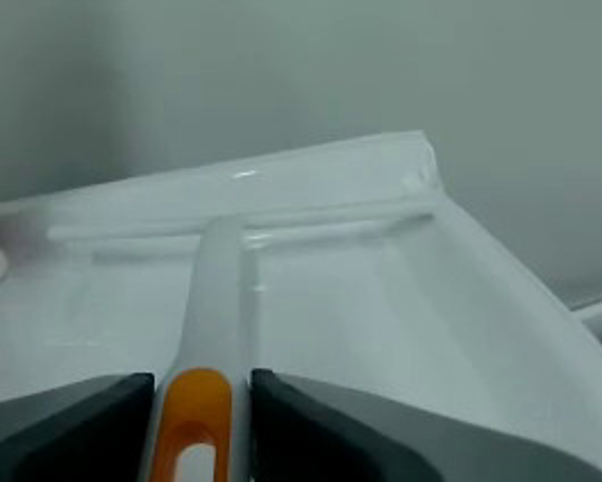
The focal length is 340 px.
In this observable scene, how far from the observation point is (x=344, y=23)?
0.352m

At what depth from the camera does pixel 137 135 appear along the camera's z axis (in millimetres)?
376

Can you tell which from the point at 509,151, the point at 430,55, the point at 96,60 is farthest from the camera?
the point at 509,151

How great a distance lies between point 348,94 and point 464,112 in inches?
6.14

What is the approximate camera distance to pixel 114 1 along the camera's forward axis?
29.5 cm

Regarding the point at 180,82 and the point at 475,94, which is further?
the point at 475,94

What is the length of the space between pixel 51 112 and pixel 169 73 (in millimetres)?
171

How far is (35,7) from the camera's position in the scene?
0.273m

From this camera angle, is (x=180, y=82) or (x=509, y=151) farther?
(x=509, y=151)

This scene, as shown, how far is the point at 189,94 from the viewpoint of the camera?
1.192 ft

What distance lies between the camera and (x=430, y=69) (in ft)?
1.281

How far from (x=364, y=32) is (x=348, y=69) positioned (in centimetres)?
4.6

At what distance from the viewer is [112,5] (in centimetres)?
29.7

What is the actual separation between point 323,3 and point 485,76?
8.75 inches

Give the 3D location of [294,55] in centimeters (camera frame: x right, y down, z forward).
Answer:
(0.1, -20.9, 36.2)

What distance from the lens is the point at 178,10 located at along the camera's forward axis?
0.316m

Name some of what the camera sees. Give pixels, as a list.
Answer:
- squeegee (216, 267)

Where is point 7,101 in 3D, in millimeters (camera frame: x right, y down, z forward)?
(-379, -184, 320)
